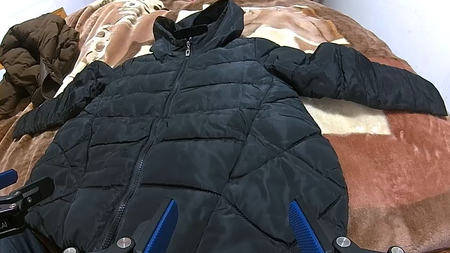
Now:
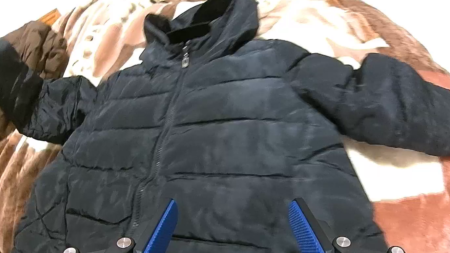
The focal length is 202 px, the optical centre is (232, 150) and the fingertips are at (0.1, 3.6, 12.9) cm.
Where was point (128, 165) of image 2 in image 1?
[146, 112]
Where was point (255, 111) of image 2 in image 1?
[237, 78]
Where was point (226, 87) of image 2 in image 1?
[217, 66]
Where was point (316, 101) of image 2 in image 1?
[278, 71]
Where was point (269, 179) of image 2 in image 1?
[246, 109]
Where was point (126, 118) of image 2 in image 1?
[142, 86]
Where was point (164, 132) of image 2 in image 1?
[173, 92]
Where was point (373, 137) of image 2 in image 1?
[319, 92]
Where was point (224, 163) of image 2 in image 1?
[216, 103]
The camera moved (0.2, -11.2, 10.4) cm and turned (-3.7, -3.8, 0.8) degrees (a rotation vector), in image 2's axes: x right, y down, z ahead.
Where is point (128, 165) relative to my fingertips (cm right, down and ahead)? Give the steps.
In image 1: (146, 112)
Lens distortion: too large to triangulate
Depth ≈ 24.3 cm
Right of the camera ≈ -13.7 cm
Down from the camera ≈ 2.0 cm
Offset = (right, down, depth) − fingertips = (-13.7, 2.0, 24.3) − (0.1, 3.6, 12.9) = (-13.8, -1.6, 11.4) cm
Would closing now pinch that exact spot? no
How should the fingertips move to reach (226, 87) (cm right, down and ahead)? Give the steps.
In image 1: (217, 66)
Lens distortion: too large to triangulate
Depth ≈ 29.4 cm
Right of the camera ≈ -0.9 cm
Down from the camera ≈ -9.5 cm
Offset = (right, down, depth) − fingertips = (-0.9, -9.5, 29.4) − (0.1, 3.6, 12.9) = (-1.0, -13.1, 16.5) cm
Would closing now pinch that exact spot? no
